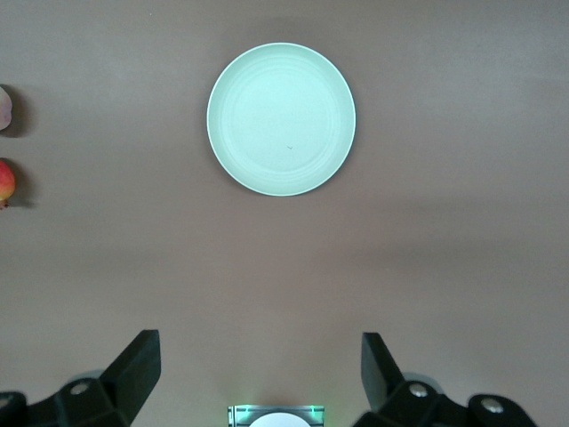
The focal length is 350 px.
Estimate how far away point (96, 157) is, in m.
0.56
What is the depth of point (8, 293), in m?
0.62
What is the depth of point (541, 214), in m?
0.59
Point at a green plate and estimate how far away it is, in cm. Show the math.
Position in the image: (281, 110)
Edge pixels: (281, 43), (281, 195)
Apparent size = 195 - 43 = 152 px
Real size ~ 23.0 cm
Distance = focal length * real size / apparent size = 350 * 23.0 / 152 = 53.0 cm
